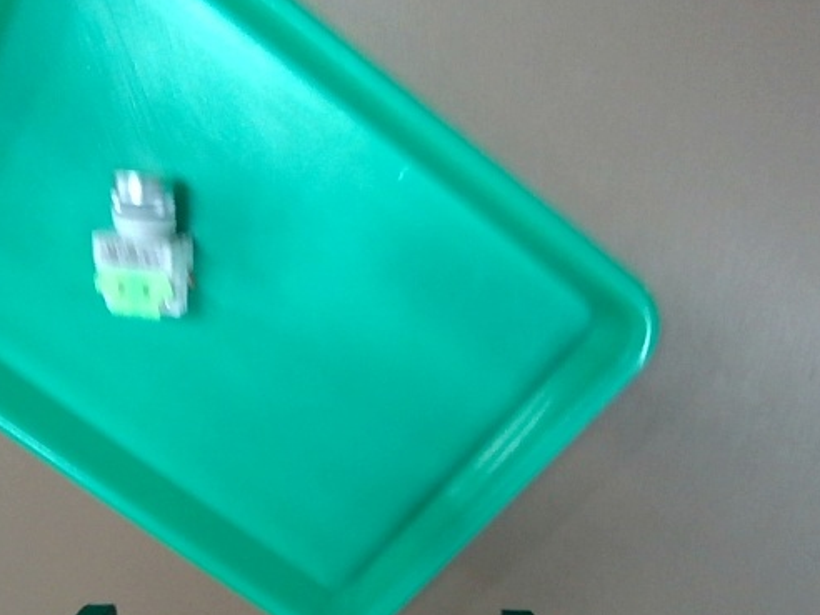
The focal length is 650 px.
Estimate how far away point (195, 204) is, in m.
0.305
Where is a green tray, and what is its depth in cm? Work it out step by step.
Location: (402, 334)
Endpoints: (77, 480), (366, 64)
Apparent span = √((366 - 77)² + (480 - 64)²) = 507 px
True span ≈ 24.7 cm
Depth = focal length · true span / apparent span = 650 · 24.7 / 507 = 31.7 cm
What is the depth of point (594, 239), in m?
0.290
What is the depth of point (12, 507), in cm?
38.3
